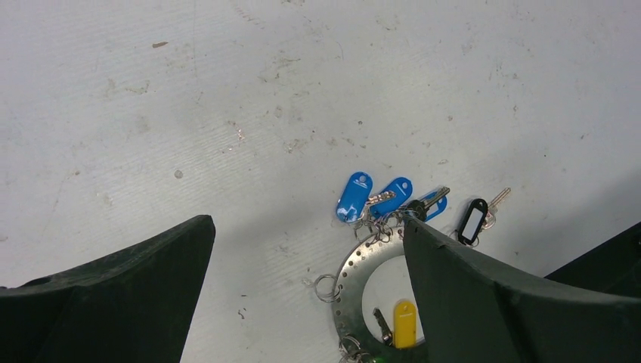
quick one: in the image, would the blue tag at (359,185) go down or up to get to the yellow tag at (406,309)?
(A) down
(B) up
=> (A)
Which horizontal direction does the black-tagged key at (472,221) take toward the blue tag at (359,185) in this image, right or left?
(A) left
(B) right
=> (A)
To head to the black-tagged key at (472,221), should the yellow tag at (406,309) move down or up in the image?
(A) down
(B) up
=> (B)
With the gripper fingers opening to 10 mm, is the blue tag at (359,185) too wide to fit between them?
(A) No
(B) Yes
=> (B)
